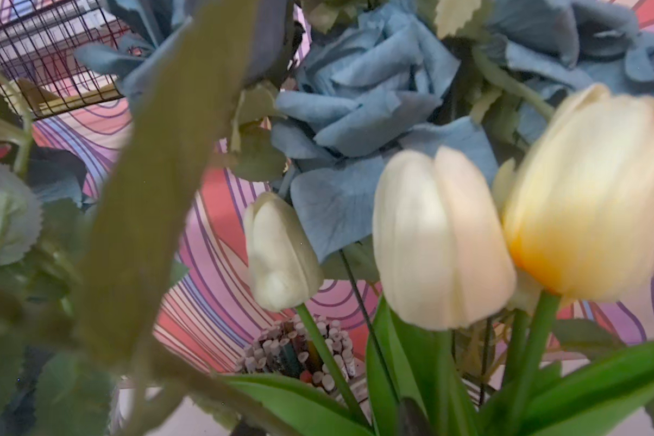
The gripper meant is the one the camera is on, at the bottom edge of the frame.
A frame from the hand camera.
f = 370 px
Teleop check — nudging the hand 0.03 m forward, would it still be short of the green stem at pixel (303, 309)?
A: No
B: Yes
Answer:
B
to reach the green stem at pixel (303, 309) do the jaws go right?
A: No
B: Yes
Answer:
A
